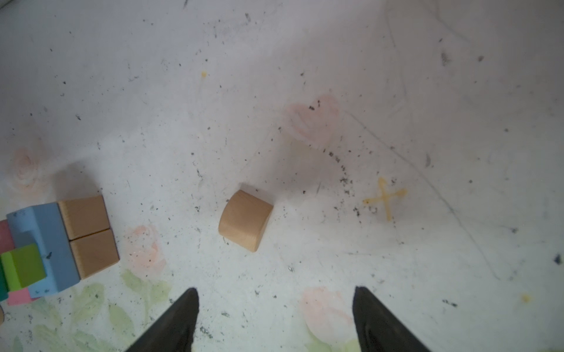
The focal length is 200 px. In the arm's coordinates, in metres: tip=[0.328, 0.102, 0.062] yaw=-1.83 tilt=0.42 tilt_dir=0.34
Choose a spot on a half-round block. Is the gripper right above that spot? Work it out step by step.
Half-round block: pixel (245, 220)
Spot straight below the gripper: (292, 251)
Error right in the picture ≈ -0.029 m
Error up in the picture ≈ 0.024 m
Picture right, in the arm's axes = (cos(yaw), sin(yaw)) = (cos(-1.83), sin(-1.83)) = (-0.256, -0.967)
Picture up, in the arm's axes = (-sin(yaw), cos(yaw)) = (0.967, -0.256)
Move = error right × picture right + error up × picture up = -0.029 × (-0.256, -0.967) + 0.024 × (0.967, -0.256) = (0.031, 0.022) m
Goal = tip + move = (0.328, 0.102) + (0.031, 0.022) = (0.359, 0.124) m
Length of the move = √(0.031² + 0.022²) = 0.038 m
Lined up (within 0.02 m)? 0.038 ≥ 0.02, so no
